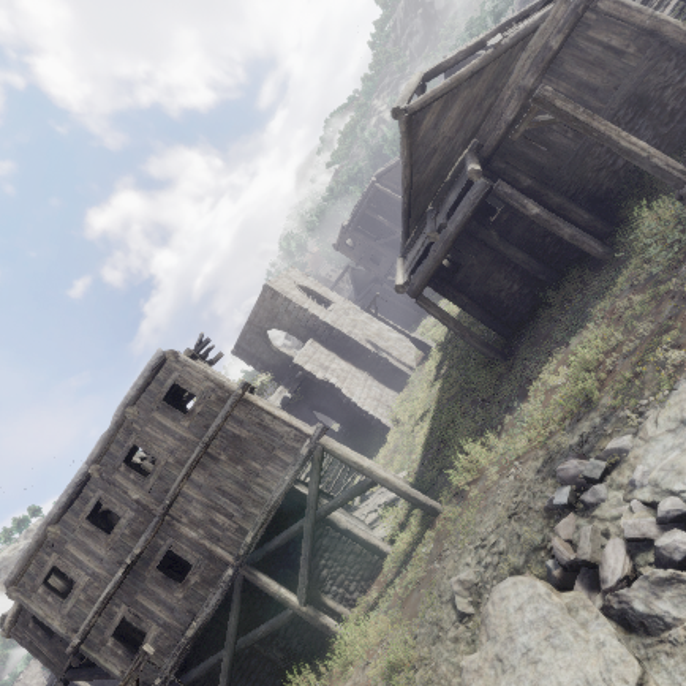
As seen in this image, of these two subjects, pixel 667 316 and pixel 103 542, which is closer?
pixel 667 316

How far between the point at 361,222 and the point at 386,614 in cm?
3988

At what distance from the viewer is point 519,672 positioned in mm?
8064

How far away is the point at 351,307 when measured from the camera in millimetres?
38234

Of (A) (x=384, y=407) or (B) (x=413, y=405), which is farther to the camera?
(A) (x=384, y=407)

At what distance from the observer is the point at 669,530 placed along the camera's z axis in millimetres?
8105

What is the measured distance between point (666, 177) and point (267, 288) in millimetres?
25151

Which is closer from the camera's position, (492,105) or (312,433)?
(312,433)

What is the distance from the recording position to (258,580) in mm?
14826

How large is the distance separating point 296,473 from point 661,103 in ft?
49.6

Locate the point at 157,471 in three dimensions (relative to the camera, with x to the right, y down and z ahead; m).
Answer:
(-5.92, 4.10, 15.29)

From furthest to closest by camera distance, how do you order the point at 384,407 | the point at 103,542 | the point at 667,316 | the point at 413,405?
the point at 384,407
the point at 413,405
the point at 103,542
the point at 667,316

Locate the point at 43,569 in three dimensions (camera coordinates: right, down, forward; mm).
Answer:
(-9342, 7070, 14427)

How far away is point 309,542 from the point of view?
49.9 ft

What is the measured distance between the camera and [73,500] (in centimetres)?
1500

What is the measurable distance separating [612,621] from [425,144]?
1536 centimetres

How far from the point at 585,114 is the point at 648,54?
6.38 m

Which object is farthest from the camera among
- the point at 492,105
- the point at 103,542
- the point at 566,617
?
the point at 492,105

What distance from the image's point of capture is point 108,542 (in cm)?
1474

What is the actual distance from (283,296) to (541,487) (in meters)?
24.6

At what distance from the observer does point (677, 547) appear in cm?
760

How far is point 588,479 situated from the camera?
32.5 ft

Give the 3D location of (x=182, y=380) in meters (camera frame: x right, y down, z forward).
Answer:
(-5.25, 1.23, 15.93)
